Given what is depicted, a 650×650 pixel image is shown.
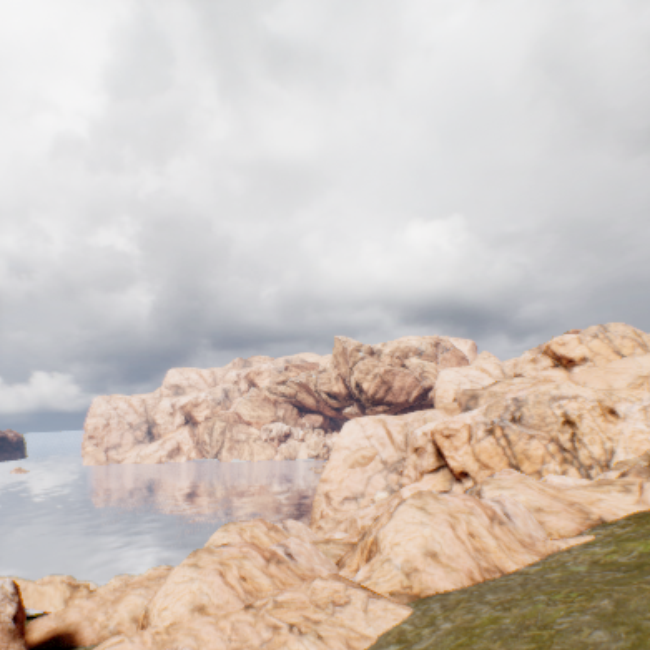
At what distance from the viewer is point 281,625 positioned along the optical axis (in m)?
24.4

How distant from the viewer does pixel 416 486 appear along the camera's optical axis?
80.9 m

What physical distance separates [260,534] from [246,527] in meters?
1.65

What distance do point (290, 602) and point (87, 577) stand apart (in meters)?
55.4

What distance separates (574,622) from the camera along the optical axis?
20.7 meters

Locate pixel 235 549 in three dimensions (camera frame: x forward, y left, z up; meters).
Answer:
(35.86, 6.48, -16.03)

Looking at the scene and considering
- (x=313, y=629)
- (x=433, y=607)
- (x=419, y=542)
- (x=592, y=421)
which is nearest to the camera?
(x=313, y=629)

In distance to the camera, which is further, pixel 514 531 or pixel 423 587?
pixel 514 531

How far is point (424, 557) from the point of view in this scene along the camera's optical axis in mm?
33813

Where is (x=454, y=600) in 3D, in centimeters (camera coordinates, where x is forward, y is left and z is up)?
(2752, -634, -1426)

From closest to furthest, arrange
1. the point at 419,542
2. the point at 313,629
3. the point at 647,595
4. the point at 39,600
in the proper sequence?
the point at 647,595, the point at 313,629, the point at 419,542, the point at 39,600

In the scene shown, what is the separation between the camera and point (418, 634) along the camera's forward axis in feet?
78.9

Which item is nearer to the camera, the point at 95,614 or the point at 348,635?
the point at 348,635

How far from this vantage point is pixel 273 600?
26534 mm

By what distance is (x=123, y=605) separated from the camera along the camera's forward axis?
3953 centimetres

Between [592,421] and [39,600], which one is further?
[592,421]

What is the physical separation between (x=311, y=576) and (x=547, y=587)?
653 inches

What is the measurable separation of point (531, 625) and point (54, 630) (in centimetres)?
3587

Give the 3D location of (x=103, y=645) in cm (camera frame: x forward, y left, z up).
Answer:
(2291, 1050, -1534)

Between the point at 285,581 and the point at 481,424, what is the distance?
5011 centimetres

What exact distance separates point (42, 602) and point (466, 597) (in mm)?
46900

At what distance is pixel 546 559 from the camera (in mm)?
36618

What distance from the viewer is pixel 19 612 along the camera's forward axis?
3120 cm
